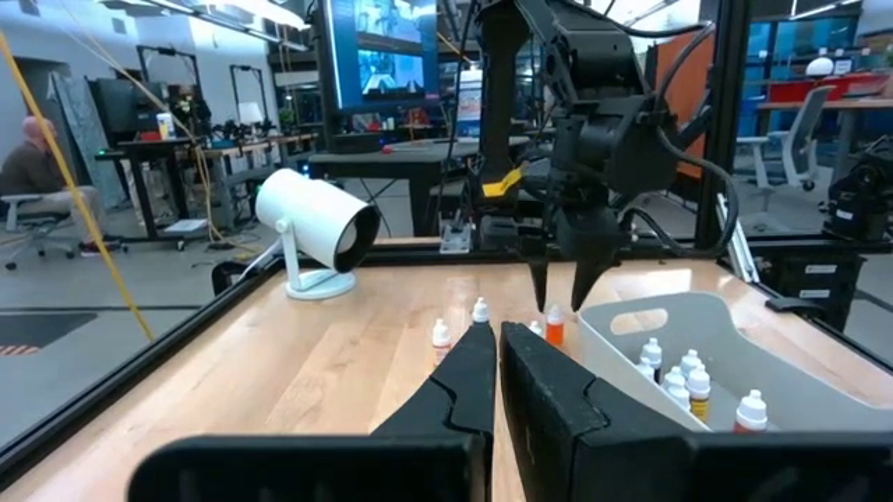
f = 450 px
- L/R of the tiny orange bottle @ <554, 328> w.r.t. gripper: right
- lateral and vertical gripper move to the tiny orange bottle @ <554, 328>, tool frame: 0.101 m to the right, 0.186 m down
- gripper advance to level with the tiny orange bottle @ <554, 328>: 0.337 m
